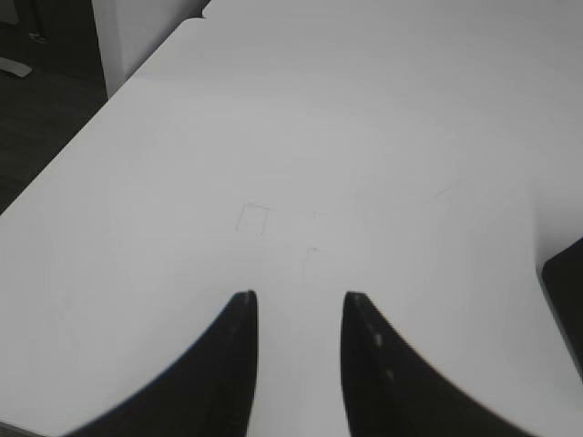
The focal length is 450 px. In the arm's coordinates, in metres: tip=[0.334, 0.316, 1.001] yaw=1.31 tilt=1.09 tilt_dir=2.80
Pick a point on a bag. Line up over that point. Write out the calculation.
Bag: pixel (566, 283)
Spot straight below the gripper: below the image
Offset right in the image: about 0.252 m
Offset up in the image: about 0.146 m
Image right, in the arm's axes = (cos(yaw), sin(yaw)) = (cos(1.31), sin(1.31)) = (0.258, 0.966)
Image up, in the arm's axes = (-sin(yaw), cos(yaw)) = (-0.966, 0.258)
Move = offset right * image right + offset up * image up = 0.252 * (0.258, 0.966) + 0.146 * (-0.966, 0.258) = (-0.076, 0.281) m
Goal = tip + move = (0.334, 0.316) + (-0.076, 0.281) = (0.258, 0.597) m
Distance to move = sqrt((-0.076)^2 + 0.281^2) = 0.291 m
Already lined up (within 0.02 m)? 0.291 >= 0.02, so no
